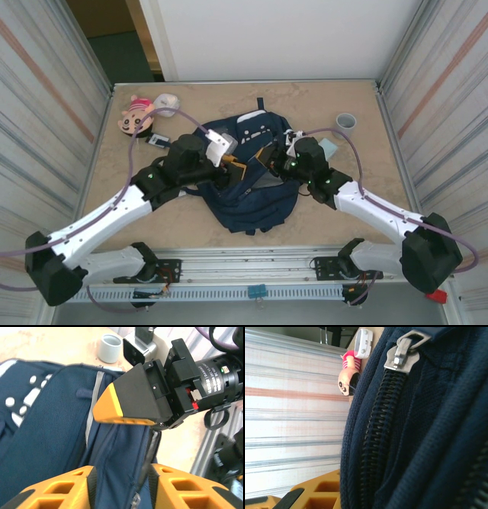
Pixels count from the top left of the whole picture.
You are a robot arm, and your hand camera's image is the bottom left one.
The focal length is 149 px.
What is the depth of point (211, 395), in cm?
13.0
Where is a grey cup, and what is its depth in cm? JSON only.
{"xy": [111, 347], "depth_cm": 48.7}
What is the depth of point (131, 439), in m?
0.163
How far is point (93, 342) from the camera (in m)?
0.594
